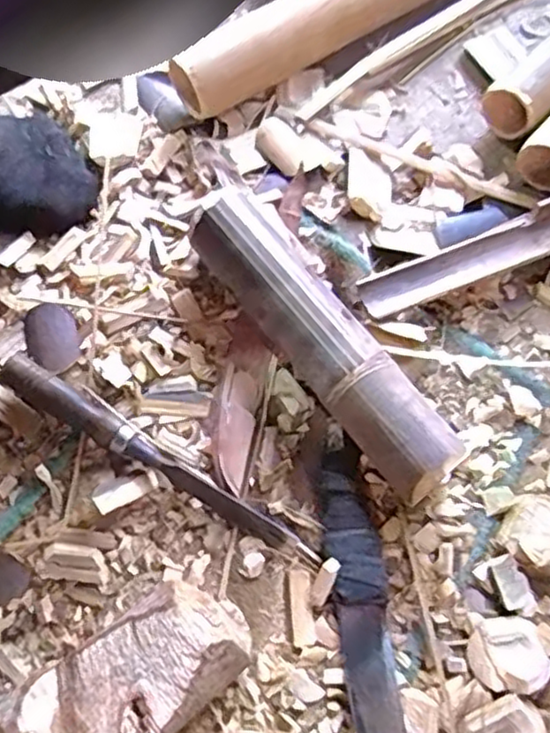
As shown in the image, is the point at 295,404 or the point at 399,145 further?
the point at 399,145

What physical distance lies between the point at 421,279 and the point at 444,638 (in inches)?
10.39

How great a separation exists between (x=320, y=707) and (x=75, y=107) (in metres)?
0.526

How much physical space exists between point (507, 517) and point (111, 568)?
0.279 meters

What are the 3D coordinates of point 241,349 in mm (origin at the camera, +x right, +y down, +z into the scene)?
(-26, -13, 532)

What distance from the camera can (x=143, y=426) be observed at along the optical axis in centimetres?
51.3

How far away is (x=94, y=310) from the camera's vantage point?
538 mm

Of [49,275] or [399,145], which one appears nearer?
[49,275]

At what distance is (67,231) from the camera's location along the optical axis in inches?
22.49

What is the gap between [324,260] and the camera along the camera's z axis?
0.560 meters

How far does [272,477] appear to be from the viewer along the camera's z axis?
1.636 ft

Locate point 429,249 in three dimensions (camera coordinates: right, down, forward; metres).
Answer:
(0.125, -0.095, 0.563)

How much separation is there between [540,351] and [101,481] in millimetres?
344

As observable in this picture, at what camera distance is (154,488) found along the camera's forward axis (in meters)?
0.498

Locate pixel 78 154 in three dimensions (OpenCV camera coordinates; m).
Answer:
(-0.166, -0.178, 0.585)

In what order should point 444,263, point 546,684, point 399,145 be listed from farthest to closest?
point 399,145 > point 444,263 > point 546,684

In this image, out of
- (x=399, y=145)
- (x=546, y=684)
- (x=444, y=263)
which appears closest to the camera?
(x=546, y=684)

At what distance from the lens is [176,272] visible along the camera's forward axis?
555 mm

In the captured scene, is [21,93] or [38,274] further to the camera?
[21,93]

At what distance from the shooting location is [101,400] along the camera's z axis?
1.672ft

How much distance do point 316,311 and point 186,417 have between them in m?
0.124

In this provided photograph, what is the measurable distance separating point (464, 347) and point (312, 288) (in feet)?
0.437

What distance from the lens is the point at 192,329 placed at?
0.540 metres
